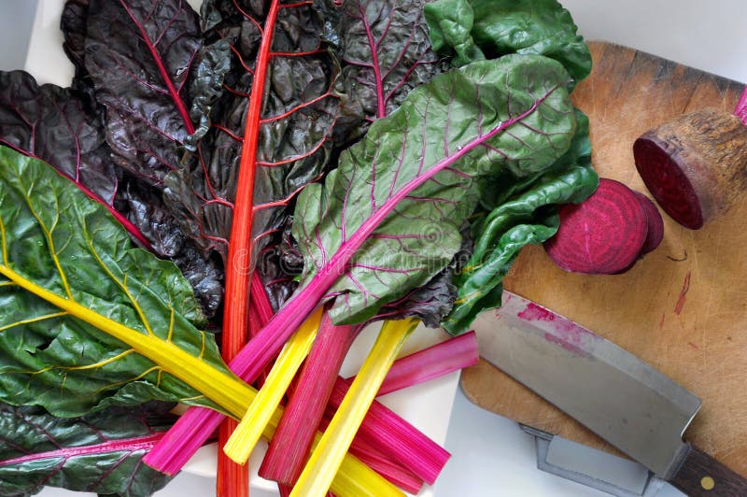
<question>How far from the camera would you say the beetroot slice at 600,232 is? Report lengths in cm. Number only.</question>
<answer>60</answer>
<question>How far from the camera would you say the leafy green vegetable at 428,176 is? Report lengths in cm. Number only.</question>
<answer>56</answer>
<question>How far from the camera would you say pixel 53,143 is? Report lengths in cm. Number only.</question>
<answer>60</answer>
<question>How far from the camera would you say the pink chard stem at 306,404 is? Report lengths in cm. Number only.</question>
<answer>59</answer>
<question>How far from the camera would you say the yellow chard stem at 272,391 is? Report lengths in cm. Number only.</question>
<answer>59</answer>
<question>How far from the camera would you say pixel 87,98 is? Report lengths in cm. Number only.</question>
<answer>61</answer>
